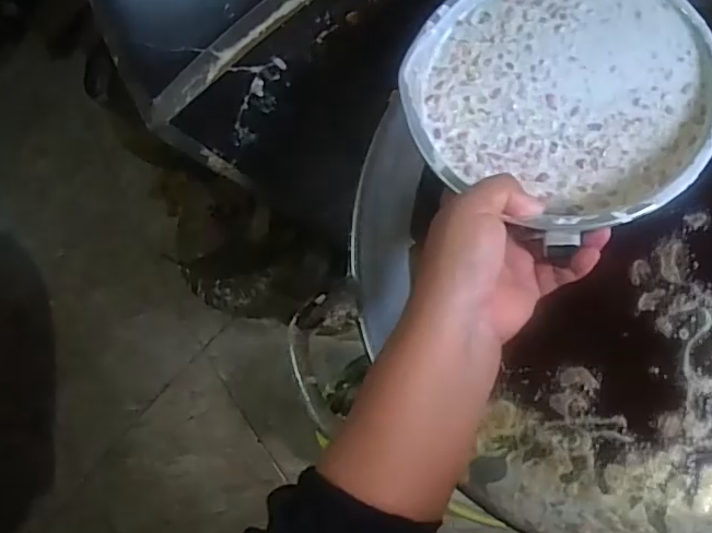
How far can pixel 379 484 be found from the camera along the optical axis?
0.330m

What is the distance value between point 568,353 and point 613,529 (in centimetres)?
13.5

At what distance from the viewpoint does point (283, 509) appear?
343mm

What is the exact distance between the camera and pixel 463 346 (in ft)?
1.103

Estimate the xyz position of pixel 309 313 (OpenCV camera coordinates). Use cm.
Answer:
(-3.4, 3.2, 48.2)

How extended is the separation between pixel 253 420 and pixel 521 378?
1021mm

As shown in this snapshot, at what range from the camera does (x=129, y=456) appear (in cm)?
159.8

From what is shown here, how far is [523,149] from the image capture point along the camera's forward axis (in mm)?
404

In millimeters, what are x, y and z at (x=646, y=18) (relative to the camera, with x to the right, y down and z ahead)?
(169, -166, 384)

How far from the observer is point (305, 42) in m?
0.500

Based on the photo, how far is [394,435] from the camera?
0.333 m

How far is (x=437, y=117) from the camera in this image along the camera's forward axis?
1.395 feet

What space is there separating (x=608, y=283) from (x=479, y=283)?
0.187 m

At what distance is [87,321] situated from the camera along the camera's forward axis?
1757 millimetres

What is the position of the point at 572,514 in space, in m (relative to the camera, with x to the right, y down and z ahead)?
(0.149, 0.177, 0.438)
